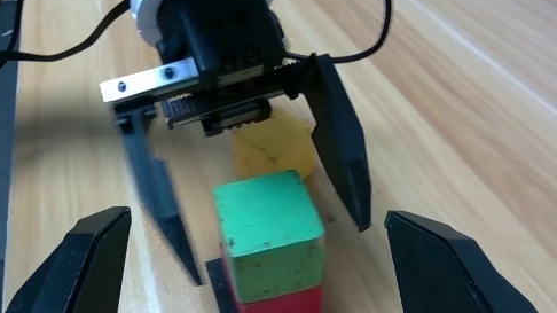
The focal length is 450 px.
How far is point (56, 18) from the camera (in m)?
0.507
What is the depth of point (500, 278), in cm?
9.0
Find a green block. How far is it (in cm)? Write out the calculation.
Location: (267, 226)
Edge pixels: (258, 176), (287, 292)
Size in the image = √((287 − 258)² + (292 − 176)²) = 120 px
Actual size ≈ 5.5 cm
Distance = focal length × actual size / size in the image = 450 × 5.5 / 120 = 20.6 cm
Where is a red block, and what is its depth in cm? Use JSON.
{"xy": [280, 310], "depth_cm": 21.9}
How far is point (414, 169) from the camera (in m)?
0.298
